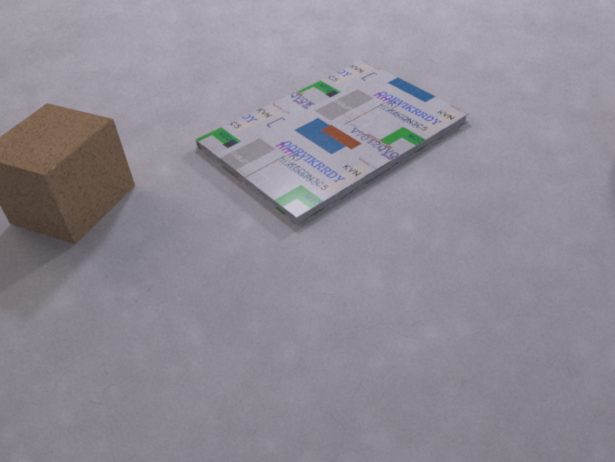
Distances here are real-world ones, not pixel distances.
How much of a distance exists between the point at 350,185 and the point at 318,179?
0.028 metres

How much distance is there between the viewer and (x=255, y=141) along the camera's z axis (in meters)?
0.557

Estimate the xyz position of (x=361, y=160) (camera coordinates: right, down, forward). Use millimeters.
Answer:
(49, -62, 528)

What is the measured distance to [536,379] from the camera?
370mm

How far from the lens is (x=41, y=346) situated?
41.4 cm

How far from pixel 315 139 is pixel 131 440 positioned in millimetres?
305

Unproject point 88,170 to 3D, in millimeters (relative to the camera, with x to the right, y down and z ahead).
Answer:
(-169, -47, 475)

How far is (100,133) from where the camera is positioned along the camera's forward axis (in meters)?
0.477

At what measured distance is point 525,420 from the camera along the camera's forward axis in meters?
0.351

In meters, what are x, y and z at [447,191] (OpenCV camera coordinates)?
(0.120, -0.034, 0.507)

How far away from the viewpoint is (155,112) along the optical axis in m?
0.619

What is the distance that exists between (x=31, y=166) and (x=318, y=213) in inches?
8.49

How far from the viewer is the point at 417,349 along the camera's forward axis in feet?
1.287

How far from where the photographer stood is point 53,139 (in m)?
0.468

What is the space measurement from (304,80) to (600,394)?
43.6 cm

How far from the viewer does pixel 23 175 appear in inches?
17.58

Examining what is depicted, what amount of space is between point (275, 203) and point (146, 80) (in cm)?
26.5
